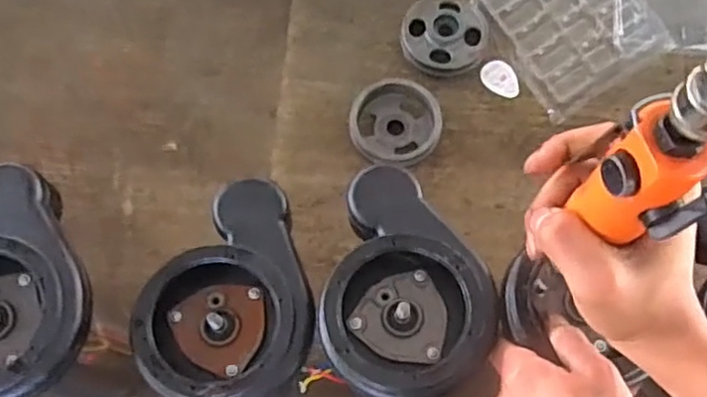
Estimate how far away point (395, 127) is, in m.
0.65
